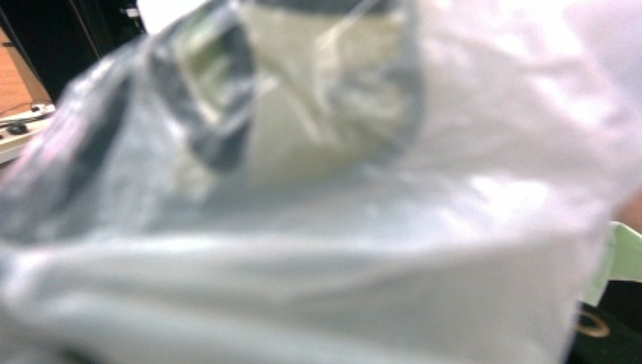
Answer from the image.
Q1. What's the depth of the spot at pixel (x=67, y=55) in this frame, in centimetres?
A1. Estimated at 122.7 centimetres.

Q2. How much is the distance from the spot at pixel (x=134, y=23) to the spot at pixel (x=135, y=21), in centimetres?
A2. About 0.9 centimetres.

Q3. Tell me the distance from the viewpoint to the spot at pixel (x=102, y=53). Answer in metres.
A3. About 1.321 metres from the camera.

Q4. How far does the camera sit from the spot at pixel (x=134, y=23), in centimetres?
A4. 139.8 centimetres from the camera.

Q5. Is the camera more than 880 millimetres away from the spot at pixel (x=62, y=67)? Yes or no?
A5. yes

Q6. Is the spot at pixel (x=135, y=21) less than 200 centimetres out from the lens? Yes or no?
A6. yes

